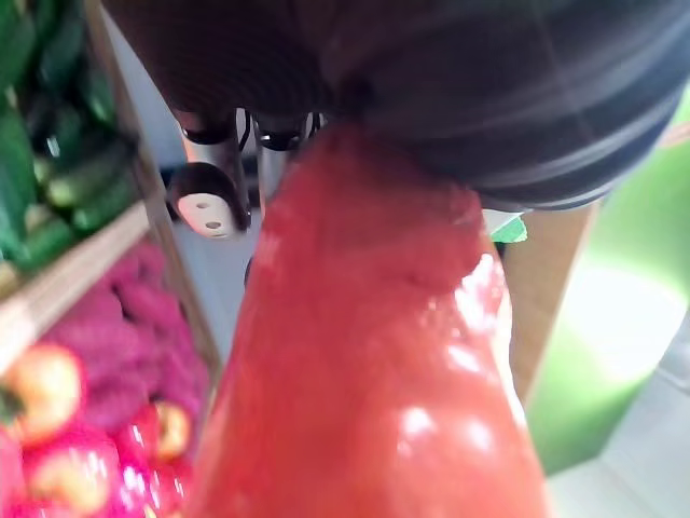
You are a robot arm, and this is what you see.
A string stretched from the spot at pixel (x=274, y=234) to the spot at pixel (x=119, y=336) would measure 35.1 cm.
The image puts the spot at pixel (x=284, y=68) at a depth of 6.6 cm.
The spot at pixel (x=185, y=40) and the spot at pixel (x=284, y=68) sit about 3.9 cm from each other.
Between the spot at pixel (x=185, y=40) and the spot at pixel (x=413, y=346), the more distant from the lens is the spot at pixel (x=185, y=40).
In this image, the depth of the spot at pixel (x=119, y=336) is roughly 34.0 cm.
